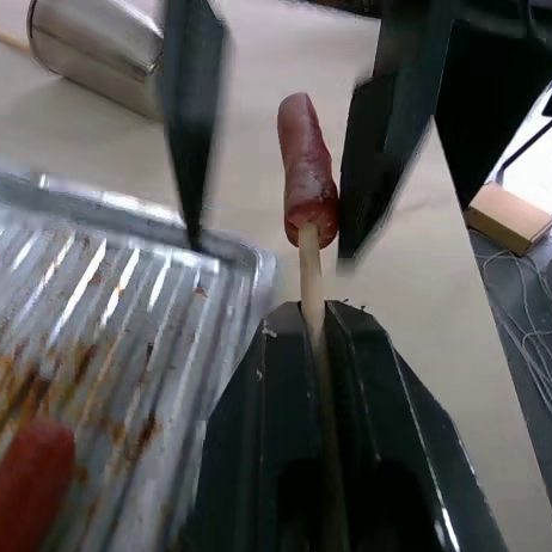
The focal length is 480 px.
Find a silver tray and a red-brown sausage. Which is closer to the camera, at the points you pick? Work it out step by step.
Silver tray: pixel (54, 295), depth ≈ 17.3 cm
Red-brown sausage: pixel (308, 188), depth ≈ 11.5 cm
Depths: 11.5 < 17.3
Answer: red-brown sausage
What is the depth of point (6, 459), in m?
0.126
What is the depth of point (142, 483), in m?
0.132
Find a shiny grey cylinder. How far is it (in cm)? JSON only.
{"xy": [102, 44], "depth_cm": 28.7}
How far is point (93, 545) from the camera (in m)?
0.120
